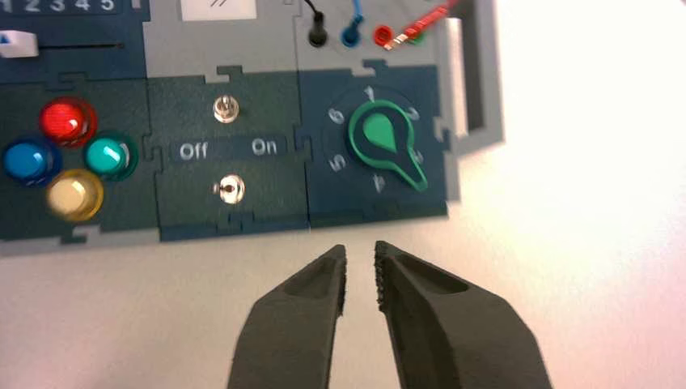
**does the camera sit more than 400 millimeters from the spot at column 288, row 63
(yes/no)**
No

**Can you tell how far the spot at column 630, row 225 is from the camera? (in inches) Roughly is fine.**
11

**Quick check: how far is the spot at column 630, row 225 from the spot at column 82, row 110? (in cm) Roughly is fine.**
41

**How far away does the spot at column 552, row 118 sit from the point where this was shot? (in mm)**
258

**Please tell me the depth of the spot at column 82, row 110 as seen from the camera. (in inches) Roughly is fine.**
9

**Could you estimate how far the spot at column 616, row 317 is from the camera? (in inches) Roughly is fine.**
11

